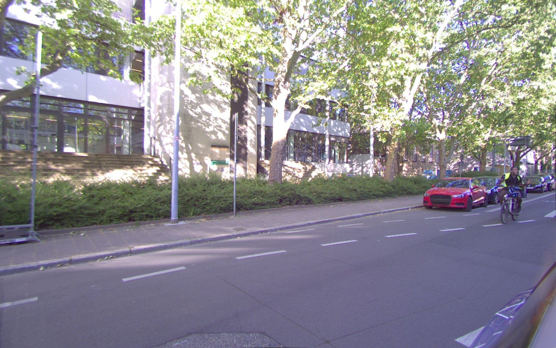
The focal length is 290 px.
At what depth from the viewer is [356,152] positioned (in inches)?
1747

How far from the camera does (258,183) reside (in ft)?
36.7

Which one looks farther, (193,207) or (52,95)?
(52,95)

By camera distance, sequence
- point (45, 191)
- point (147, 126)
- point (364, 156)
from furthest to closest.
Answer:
point (364, 156)
point (147, 126)
point (45, 191)

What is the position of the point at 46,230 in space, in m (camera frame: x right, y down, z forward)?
(-5.01, 1.27, 6.33)

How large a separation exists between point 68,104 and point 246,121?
13.4 meters

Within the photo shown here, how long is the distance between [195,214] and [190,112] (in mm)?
9698

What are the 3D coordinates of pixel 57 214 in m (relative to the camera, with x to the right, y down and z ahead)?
(-4.97, 0.97, 6.58)

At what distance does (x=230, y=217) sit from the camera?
882 cm

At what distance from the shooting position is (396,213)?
11314 mm

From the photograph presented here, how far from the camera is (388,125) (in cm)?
1476

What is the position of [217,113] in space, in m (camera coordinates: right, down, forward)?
(-3.56, -3.41, 17.94)

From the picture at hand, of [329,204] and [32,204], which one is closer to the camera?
[32,204]

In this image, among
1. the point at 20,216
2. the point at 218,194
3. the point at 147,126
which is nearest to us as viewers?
the point at 20,216

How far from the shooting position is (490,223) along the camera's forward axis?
870 centimetres

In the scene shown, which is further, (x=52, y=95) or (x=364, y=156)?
(x=364, y=156)

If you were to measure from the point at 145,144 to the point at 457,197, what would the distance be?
15650 mm

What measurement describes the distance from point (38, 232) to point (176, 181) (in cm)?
341

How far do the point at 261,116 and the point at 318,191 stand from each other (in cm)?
1038

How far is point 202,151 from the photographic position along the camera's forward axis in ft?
57.0

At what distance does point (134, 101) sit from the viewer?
63.5 feet

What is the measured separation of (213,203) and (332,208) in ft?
15.8

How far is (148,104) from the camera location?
16237 millimetres
